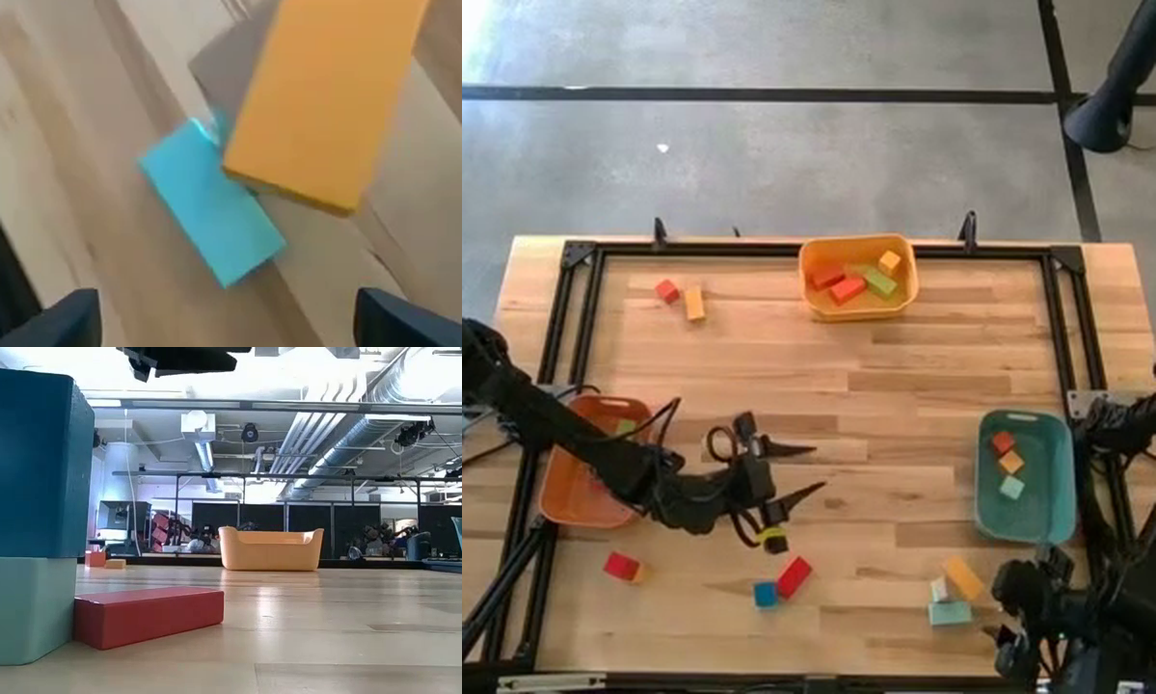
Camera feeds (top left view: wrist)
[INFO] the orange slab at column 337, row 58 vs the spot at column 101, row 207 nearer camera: The orange slab at column 337, row 58.
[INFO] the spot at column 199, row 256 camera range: 8.6 inches.
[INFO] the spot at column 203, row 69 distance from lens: 5.3 inches.
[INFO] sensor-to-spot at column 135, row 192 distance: 8.9 inches.
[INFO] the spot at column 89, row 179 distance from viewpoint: 9.0 inches.
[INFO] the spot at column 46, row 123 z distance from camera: 9.2 inches.
